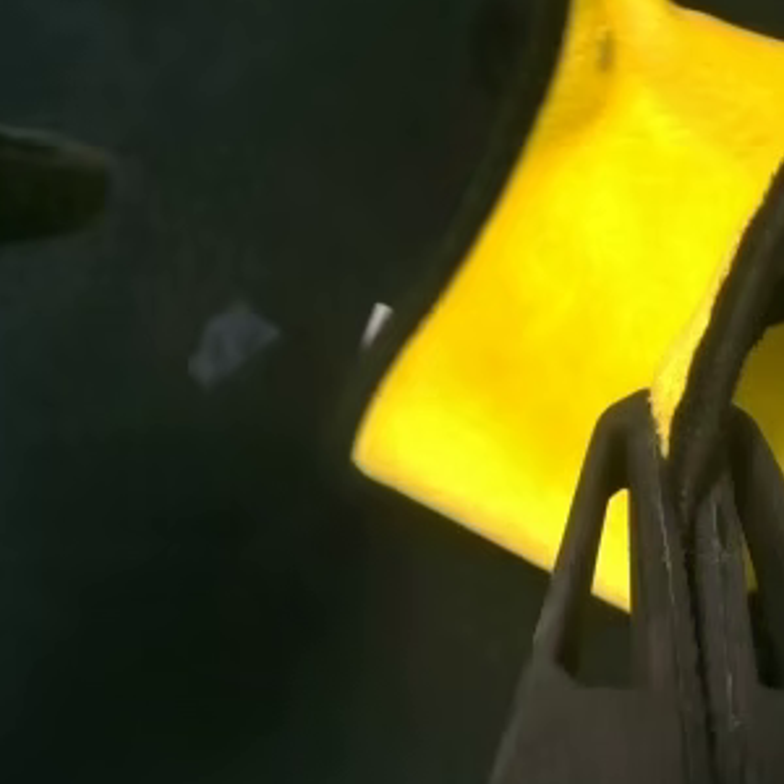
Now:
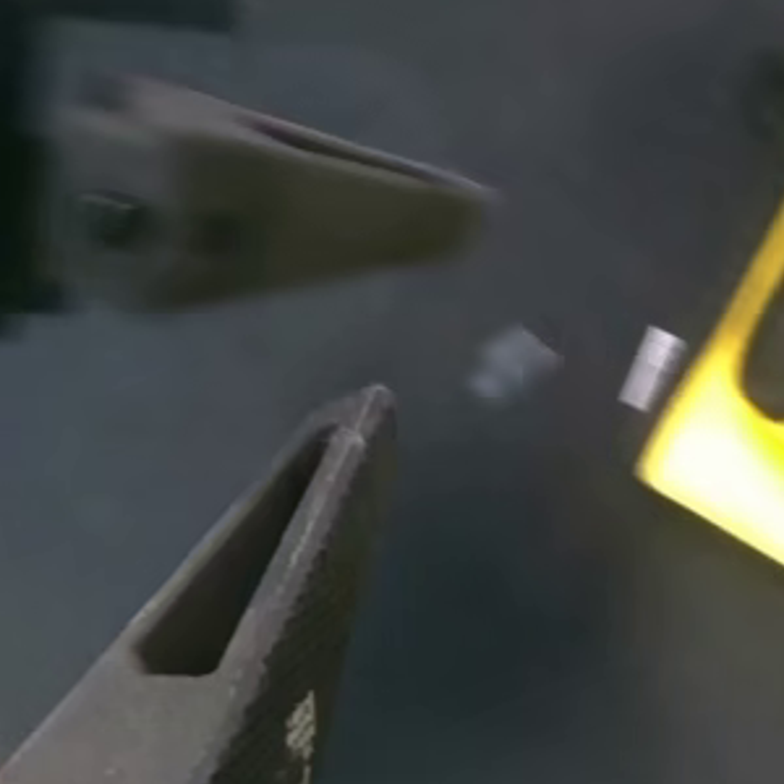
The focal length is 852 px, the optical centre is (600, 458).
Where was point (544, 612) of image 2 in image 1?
[271, 611]
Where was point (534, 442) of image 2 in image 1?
[257, 429]
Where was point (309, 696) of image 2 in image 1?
on the gripper
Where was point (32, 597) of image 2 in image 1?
out of view
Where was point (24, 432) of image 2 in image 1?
out of view
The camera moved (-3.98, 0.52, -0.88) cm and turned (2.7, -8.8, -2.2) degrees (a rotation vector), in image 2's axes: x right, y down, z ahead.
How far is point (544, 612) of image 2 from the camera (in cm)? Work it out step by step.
Same point in image 1: (271, 611)
Lens distortion: small
With the camera's turn undone = (271, 611) rotated by (-2.7, 8.8, 2.2) degrees = (406, 635)
Disparity in x = 406 - 544 = -138 px
Pixels from centre = 406 - 600 = -194 px
Depth = (focal length * move right - pixels from centre * move ahead) / disparity = (852 * (-3.98) - (-194) * (-0.88)) / (-138) = (-3390.96 - 170.72) / (-138) = -3561.68 / (-138) = 25.8 cm
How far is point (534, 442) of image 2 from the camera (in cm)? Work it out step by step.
Same point in image 1: (257, 429)
Lens distortion: small
With the camera's turn undone = (257, 429) rotated by (-2.7, 8.8, 2.2) degrees = (402, 460)
Disparity in x = 402 - 534 = -132 px
Pixels from centre = 402 - 600 = -198 px
Depth = (focal length * move right - pixels from centre * move ahead) / disparity = (852 * (-3.98) - (-198) * (-0.88)) / (-132) = (-3390.96 - 174.24) / (-132) = -3565.2 / (-132) = 27.0 cm
